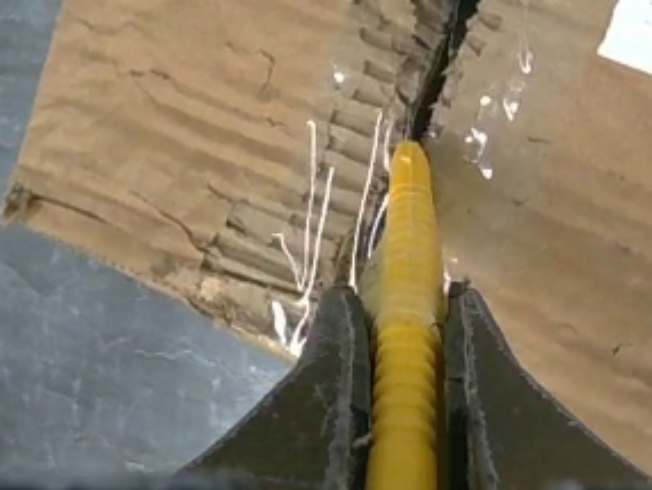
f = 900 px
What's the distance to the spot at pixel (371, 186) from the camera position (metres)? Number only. 0.189
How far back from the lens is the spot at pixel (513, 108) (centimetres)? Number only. 18.0
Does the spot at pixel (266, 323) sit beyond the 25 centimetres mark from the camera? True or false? false
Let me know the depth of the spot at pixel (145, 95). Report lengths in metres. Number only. 0.207
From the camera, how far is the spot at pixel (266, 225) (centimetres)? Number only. 19.8
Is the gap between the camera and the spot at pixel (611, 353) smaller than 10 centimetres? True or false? false
